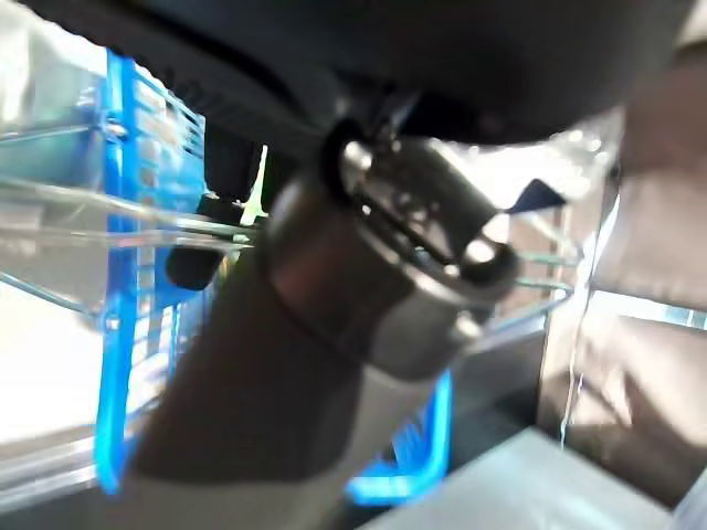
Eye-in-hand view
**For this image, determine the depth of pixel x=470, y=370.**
The distance from the camera to pixel x=470, y=370 is 71.2 cm.

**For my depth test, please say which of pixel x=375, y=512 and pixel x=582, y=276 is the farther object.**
When pixel x=375, y=512 and pixel x=582, y=276 are compared by camera distance, the farther is pixel x=582, y=276.

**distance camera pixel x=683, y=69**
Seen from the camera, pixel x=683, y=69 lies at a depth of 64.1 cm.

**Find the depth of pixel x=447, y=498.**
The distance between the lens and pixel x=447, y=498 is 64.5 cm.

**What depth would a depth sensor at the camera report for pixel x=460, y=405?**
Pixel x=460, y=405 lies at roughly 72.1 cm from the camera.

